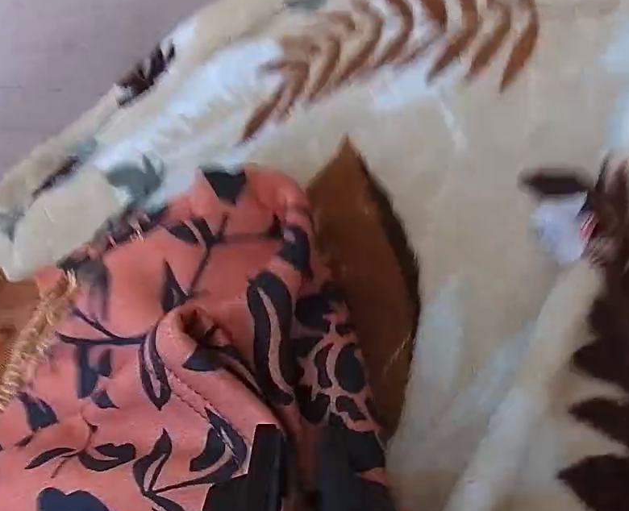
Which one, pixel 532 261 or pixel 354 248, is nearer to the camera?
pixel 532 261

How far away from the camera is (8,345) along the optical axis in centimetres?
21.0

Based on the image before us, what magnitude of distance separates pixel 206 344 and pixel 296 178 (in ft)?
0.329

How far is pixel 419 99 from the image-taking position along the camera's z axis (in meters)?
0.205

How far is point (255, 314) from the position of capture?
0.459 ft

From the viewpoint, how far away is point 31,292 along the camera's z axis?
0.226 meters

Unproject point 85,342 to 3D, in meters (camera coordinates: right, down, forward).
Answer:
(-0.082, 0.030, 0.161)

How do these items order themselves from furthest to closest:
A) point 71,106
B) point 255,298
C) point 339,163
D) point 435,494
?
1. point 71,106
2. point 339,163
3. point 255,298
4. point 435,494

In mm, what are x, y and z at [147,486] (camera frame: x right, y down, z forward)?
(-49, 67, 127)

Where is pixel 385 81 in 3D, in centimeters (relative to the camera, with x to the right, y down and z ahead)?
(3.4, -8.2, 22.1)

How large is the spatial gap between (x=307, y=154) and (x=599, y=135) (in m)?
0.124

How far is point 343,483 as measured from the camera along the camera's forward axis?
0.288 feet

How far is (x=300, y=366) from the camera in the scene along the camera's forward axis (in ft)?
0.448

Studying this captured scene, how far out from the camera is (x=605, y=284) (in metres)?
0.130

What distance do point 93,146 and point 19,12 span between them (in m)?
0.137

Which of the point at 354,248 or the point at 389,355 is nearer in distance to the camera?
the point at 389,355

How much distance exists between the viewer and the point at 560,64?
0.182 meters

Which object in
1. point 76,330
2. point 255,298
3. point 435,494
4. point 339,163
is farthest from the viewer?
point 339,163

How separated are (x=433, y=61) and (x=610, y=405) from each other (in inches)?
6.57

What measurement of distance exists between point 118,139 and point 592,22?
27.4 centimetres

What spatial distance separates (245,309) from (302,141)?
0.110 meters

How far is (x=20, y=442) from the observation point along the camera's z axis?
169 millimetres

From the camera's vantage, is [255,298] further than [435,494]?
Yes
